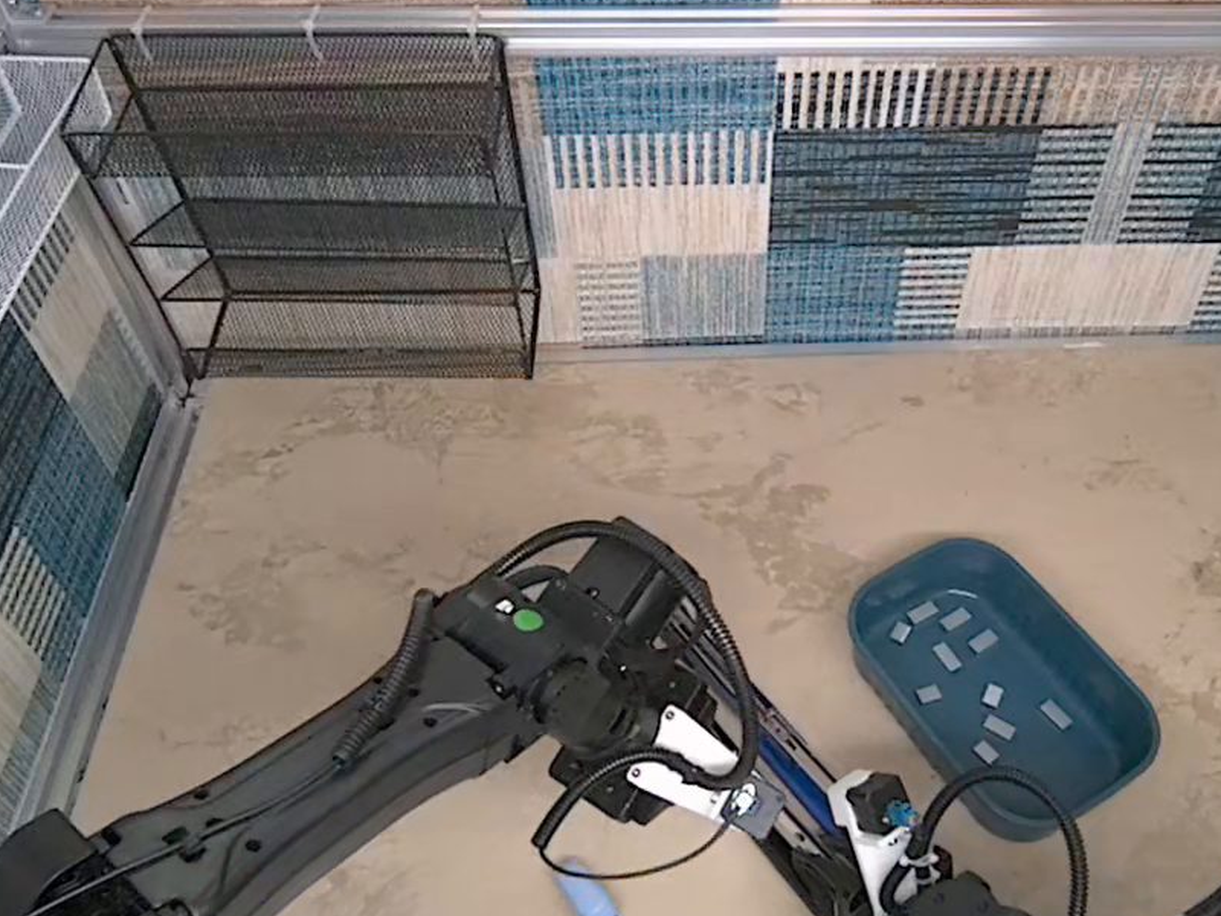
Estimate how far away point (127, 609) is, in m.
1.064
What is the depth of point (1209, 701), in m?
0.974
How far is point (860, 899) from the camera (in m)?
0.767
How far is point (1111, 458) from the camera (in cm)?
114.1
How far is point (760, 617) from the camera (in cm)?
103.1
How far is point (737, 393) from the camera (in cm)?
120.4
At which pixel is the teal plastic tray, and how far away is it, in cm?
(989, 666), 99.3 cm
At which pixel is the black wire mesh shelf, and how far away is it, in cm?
(301, 205), 112.3 cm
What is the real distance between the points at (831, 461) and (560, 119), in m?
0.417
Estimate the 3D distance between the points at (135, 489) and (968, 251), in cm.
89.1
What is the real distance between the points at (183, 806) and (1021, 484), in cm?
84.8
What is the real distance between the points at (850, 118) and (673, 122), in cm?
16.4
